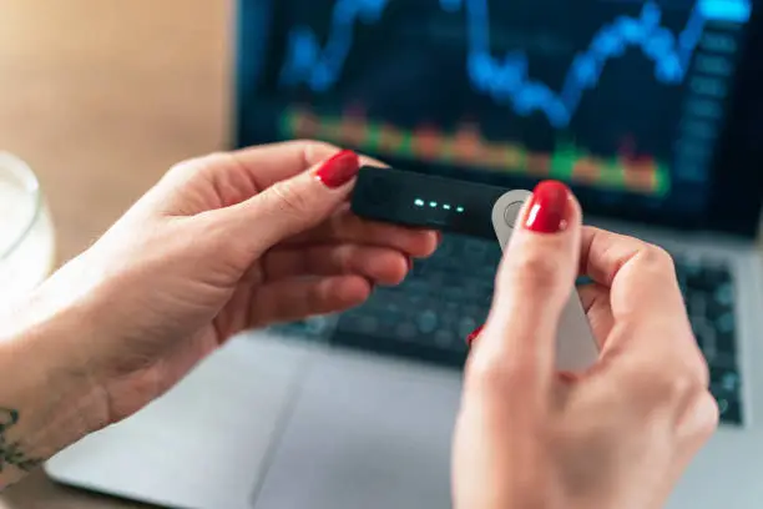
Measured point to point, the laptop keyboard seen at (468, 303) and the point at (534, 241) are 0.243 m apart.
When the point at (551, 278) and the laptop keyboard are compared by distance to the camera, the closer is the point at (551, 278).
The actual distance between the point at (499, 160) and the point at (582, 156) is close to 0.053 m.
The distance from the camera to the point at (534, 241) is 0.503 m.
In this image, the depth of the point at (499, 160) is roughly 0.810 m.
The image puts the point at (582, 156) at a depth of 0.796 m.
